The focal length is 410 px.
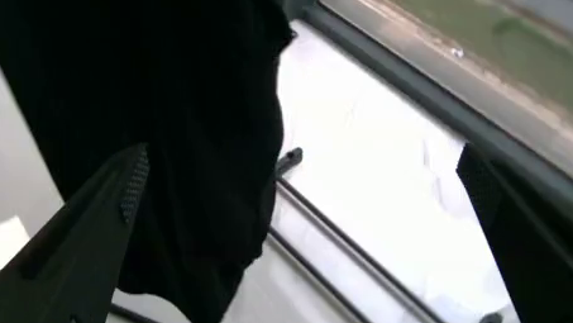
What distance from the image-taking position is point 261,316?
1082mm

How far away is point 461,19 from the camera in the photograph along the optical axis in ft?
4.552

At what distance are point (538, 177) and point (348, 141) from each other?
2.087ft

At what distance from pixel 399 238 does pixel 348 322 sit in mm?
313

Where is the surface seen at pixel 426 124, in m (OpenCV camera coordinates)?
(0.531, -0.138, 1.569)

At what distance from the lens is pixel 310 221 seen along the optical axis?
4.136ft

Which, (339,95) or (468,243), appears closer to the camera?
(468,243)

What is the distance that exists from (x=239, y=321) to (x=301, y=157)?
564mm

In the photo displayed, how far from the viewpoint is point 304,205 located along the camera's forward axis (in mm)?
1295

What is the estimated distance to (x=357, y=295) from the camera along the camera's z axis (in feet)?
3.746

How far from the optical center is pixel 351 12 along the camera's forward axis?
5.620ft

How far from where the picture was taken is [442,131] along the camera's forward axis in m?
1.552

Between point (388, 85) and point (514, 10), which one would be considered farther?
point (388, 85)

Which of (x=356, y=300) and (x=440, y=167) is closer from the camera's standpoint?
(x=356, y=300)

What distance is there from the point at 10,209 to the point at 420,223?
1.249 m

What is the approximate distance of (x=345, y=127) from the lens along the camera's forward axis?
1520 millimetres

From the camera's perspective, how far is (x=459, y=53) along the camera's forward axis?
144.8cm

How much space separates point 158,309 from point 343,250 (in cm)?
54.3

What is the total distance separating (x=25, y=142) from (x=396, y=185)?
124.2 centimetres

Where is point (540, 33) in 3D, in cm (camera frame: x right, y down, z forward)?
(75.1, -37.7, 123.1)

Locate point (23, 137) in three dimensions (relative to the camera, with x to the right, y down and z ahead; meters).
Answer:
(-0.880, -0.081, 1.333)
